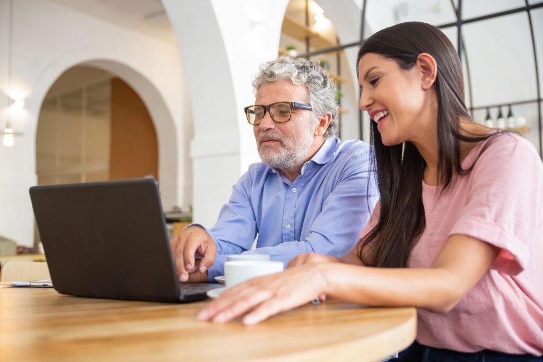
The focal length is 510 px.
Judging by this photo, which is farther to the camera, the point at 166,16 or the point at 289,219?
the point at 166,16

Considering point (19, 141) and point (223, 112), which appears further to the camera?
point (19, 141)

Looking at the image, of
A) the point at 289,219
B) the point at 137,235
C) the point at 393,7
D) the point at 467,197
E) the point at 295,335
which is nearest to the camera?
the point at 295,335

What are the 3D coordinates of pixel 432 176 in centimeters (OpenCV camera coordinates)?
(40, -1, 125)

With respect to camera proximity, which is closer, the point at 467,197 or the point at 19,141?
the point at 467,197

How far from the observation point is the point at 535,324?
1.02m

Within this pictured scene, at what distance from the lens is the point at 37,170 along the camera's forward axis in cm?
1148

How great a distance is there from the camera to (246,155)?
4105 mm

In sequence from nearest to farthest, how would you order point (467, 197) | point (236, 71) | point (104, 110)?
point (467, 197) → point (236, 71) → point (104, 110)

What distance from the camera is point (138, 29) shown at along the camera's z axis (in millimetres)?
7828

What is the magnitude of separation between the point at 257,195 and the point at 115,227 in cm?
111

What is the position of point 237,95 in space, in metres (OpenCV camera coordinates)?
(-0.27, -0.69, 4.08)

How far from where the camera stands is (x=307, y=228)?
1.80 metres

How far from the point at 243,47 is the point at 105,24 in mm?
4158

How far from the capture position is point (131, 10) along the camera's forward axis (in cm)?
709

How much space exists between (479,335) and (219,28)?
3.37 metres

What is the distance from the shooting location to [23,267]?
2086 millimetres

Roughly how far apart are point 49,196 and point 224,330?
506 millimetres

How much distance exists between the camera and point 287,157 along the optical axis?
187 centimetres

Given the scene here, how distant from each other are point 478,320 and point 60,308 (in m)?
0.81

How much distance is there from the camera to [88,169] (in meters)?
10.6

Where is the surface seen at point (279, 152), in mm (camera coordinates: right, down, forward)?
(28, -105, 1871)

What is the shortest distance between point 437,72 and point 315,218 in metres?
0.77
